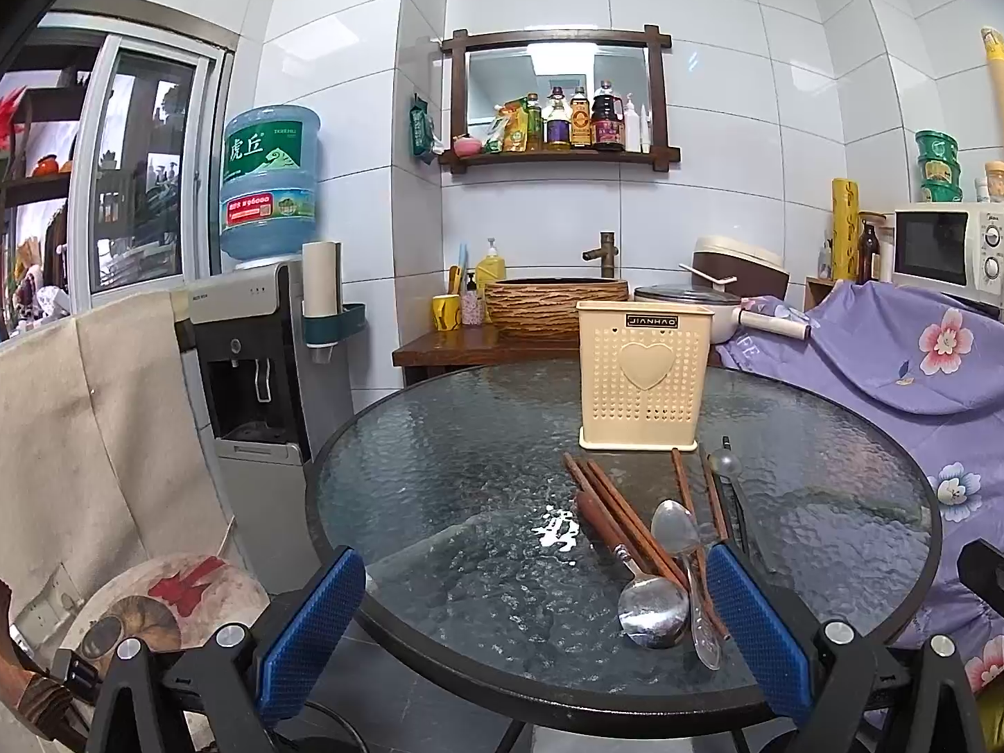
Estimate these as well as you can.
<question>Could a parallel gripper set to 20cm close around the cream perforated utensil holder?
A. No
B. Yes</question>
<answer>B.</answer>
